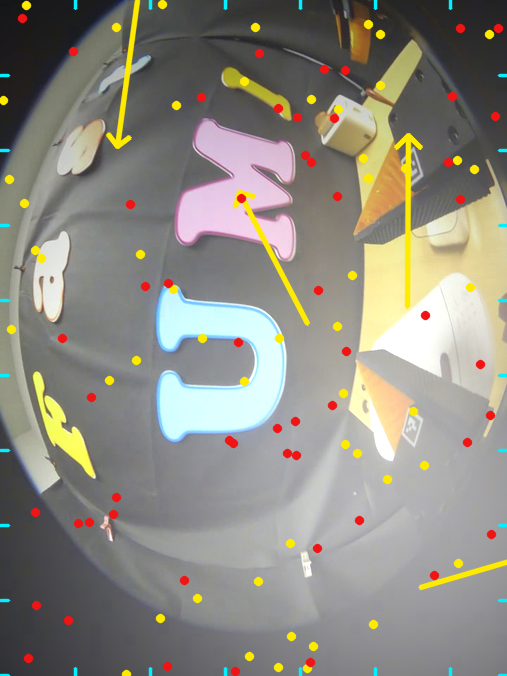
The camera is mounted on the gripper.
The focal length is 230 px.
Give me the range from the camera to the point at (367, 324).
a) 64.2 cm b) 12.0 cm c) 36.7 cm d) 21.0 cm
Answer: a
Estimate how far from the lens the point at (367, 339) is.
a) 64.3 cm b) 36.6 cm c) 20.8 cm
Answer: a
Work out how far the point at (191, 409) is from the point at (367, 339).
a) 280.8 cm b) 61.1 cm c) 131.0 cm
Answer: b
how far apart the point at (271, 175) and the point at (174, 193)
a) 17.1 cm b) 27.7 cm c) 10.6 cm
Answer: b
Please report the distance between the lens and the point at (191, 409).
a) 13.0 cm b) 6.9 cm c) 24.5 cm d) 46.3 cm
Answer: d
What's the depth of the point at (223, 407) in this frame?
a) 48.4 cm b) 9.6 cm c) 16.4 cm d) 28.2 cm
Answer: a
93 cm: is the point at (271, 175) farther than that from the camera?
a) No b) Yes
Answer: a
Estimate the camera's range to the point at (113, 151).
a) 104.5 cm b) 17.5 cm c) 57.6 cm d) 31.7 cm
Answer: d
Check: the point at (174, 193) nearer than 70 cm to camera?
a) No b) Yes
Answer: b
